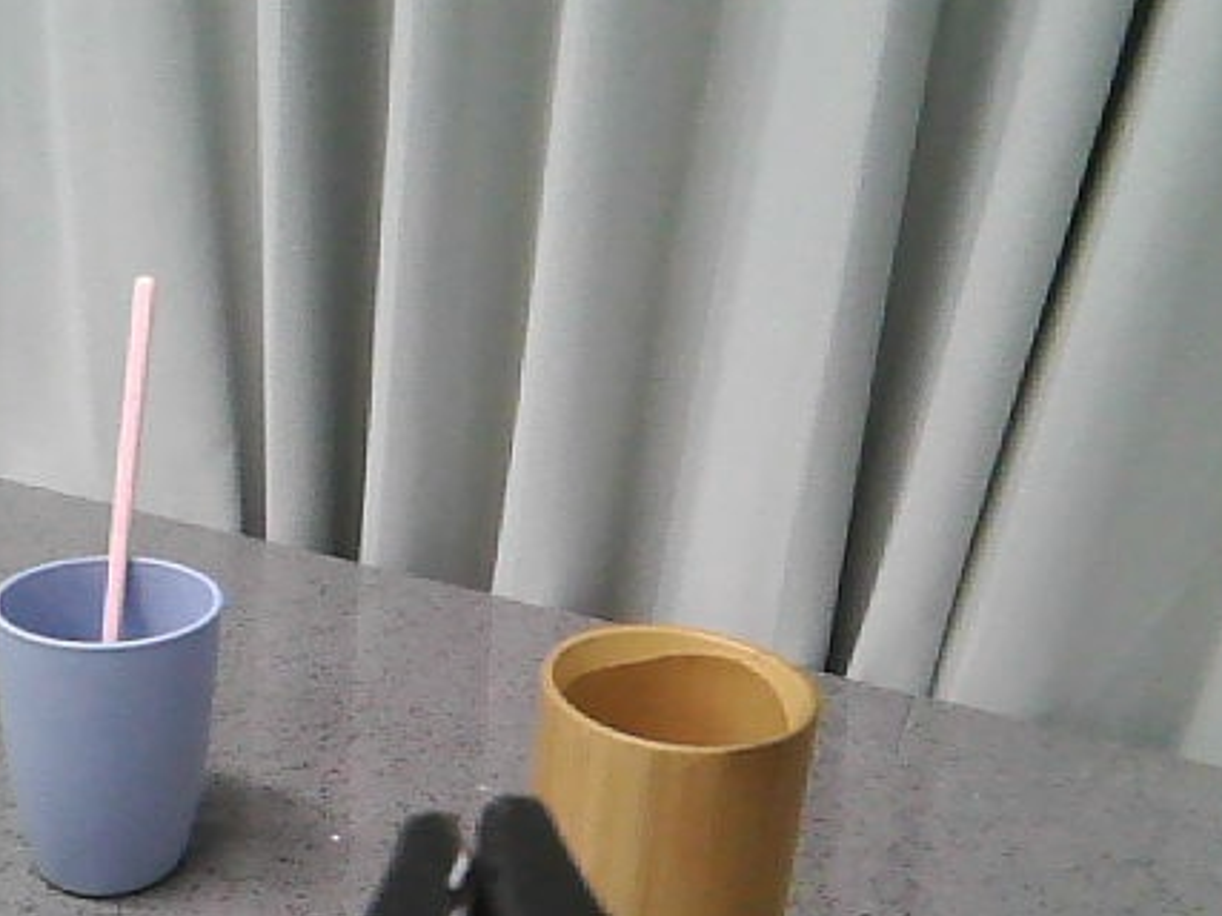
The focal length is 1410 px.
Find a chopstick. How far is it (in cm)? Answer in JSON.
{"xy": [127, 430], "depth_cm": 52.2}
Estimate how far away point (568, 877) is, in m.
0.099
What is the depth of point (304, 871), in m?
0.526
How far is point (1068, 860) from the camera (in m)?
0.580
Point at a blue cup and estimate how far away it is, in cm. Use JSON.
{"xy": [110, 725], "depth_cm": 46.5}
